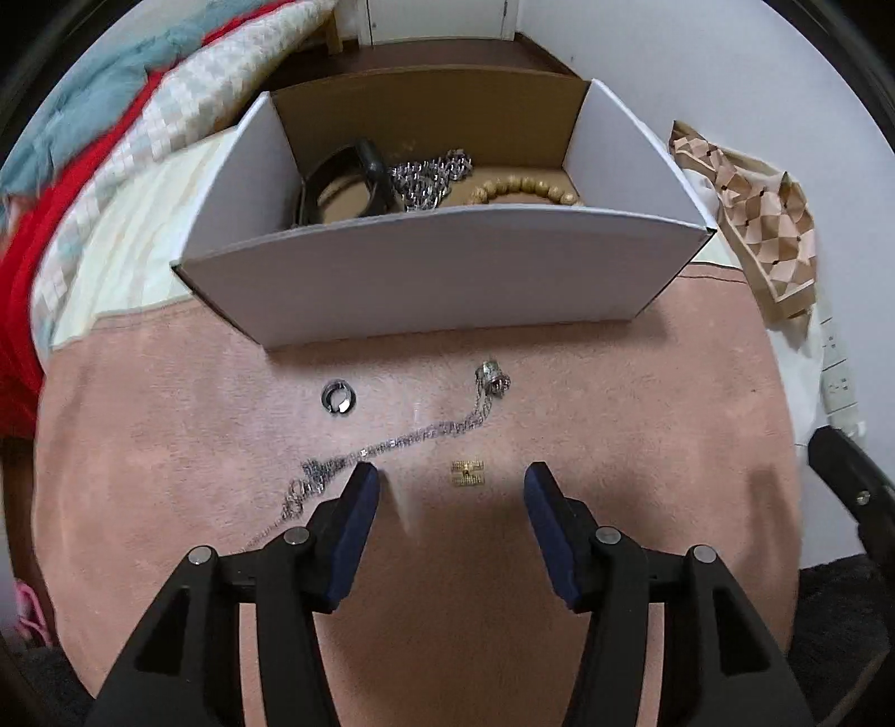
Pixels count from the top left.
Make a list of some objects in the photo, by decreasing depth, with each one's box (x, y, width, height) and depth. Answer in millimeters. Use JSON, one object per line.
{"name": "silver metal chain", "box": [389, 149, 84, 62], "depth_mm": 172}
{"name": "gold bead bracelet", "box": [467, 175, 111, 31], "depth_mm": 170}
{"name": "black bracelet", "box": [295, 138, 100, 87], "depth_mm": 140}
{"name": "silver chain necklace", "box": [244, 360, 267, 190], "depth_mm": 138}
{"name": "silver ring", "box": [475, 360, 36, 38], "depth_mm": 138}
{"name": "silver ring", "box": [321, 379, 35, 37], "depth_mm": 138}
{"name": "small gold square jewelry", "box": [451, 460, 33, 27], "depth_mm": 129}
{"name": "white cardboard box", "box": [172, 81, 542, 267], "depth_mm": 85}

